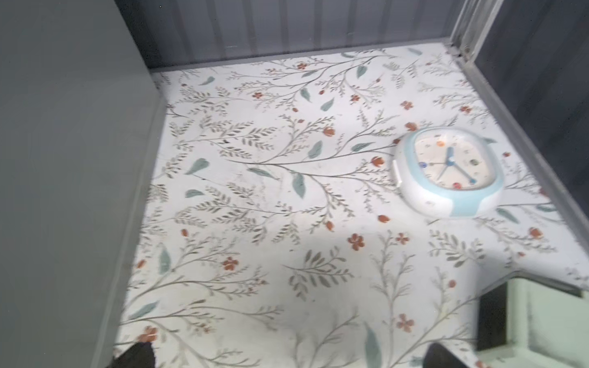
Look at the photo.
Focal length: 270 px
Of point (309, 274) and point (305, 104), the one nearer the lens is point (309, 274).
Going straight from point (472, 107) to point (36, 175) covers 468mm.
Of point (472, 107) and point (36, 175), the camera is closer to point (36, 175).
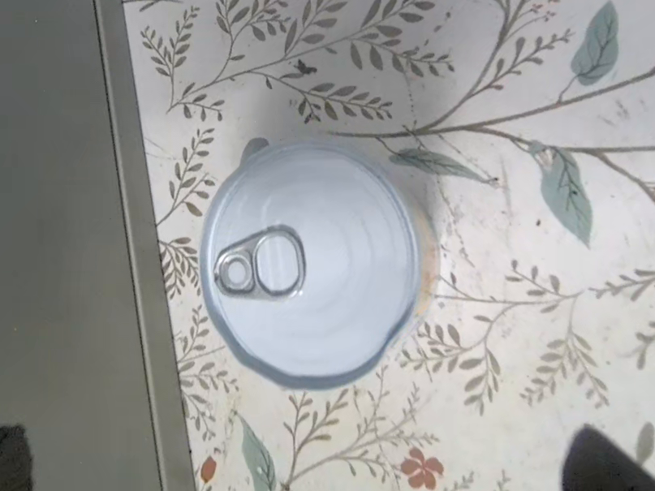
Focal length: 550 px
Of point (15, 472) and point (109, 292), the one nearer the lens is point (15, 472).
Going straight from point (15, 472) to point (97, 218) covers 153mm.
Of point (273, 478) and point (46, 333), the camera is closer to point (46, 333).
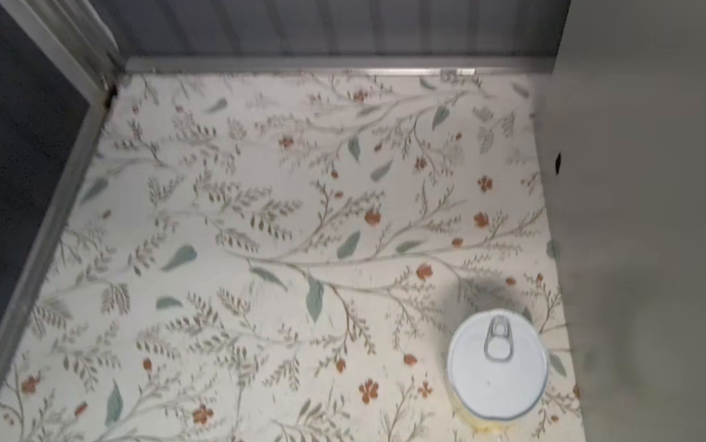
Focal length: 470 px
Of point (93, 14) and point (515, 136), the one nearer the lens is point (515, 136).
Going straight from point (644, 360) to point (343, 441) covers 239mm.
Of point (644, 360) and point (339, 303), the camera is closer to point (644, 360).
